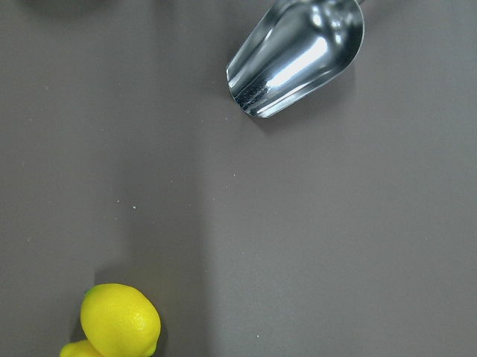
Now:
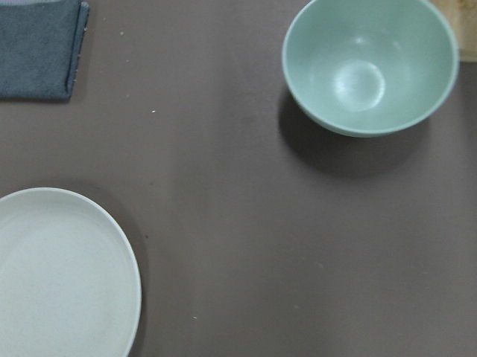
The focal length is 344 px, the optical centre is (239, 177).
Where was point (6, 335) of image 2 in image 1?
out of view
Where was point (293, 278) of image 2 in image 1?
[28, 98]
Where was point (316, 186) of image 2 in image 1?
[41, 25]
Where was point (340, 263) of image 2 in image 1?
[60, 83]
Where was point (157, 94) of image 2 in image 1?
out of view
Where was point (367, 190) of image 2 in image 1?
[78, 25]
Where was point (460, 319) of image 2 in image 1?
[142, 113]
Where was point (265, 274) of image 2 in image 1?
[8, 97]
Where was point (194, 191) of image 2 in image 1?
out of view
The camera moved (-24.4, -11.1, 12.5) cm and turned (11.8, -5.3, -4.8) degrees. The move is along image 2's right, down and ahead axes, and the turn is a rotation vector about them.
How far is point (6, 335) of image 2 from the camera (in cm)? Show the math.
Same point in image 1: out of view, so can't triangulate
Estimated depth ~ 31.9 cm
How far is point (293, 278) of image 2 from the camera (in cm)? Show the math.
Same point in image 1: (28, 98)
Lens distortion: small
Without the rotation = (28, 98) rotated by (-11.8, 5.3, 4.8) degrees = (79, 158)
Parallax in x = 79 - 293 = -214 px
Pixels from centre = 79 - 239 = -160 px
Depth = (focal length * move right - pixels from centre * move ahead) / parallax = (344 * (-24.4) - (-160) * 12.5) / (-214) = (-8393.6 - (-2000)) / (-214) = -6393.6 / (-214) = 29.9 cm
